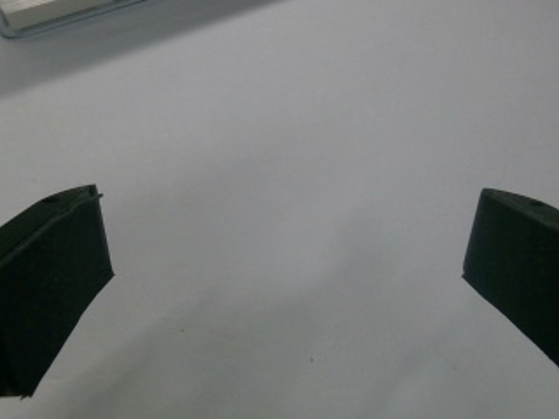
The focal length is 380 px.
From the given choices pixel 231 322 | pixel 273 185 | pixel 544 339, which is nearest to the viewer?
pixel 544 339

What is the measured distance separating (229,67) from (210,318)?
140mm

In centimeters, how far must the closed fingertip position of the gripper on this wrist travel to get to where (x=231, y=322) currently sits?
4.4

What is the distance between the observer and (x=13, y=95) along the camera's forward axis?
17.8cm

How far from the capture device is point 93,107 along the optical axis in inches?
7.04

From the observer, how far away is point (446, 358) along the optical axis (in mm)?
130

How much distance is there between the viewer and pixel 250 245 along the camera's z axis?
0.478ft

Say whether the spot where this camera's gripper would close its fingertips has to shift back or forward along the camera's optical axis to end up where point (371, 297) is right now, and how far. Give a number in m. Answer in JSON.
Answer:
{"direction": "forward", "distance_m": 0.027}

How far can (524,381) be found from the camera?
0.421 feet

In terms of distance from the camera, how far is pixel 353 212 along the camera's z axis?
0.161 metres

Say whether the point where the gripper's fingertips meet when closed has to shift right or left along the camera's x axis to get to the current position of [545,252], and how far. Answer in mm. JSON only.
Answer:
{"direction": "right", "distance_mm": 47}

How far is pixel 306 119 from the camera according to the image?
7.49 inches

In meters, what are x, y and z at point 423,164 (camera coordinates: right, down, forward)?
(0.067, -0.021, 0.181)

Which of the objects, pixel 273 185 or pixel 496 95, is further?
pixel 496 95

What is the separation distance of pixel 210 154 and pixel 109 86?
7.0 cm

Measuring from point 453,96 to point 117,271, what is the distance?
0.193 m

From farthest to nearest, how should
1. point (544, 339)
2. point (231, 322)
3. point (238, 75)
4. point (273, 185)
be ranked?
1. point (238, 75)
2. point (273, 185)
3. point (231, 322)
4. point (544, 339)

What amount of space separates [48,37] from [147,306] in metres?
0.173

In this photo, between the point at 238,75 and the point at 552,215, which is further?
the point at 238,75

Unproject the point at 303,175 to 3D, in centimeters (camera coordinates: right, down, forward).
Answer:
(1.0, -1.5, 16.9)

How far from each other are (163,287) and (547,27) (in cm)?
30.2

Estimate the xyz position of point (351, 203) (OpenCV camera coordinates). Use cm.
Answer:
(3.1, -0.3, 16.3)

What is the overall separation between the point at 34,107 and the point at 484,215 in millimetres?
192

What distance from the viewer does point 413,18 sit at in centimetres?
25.6

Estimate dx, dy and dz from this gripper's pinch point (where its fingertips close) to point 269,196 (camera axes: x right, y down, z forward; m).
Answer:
(-0.008, -0.008, 0.049)

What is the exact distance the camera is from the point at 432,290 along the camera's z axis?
14.4cm
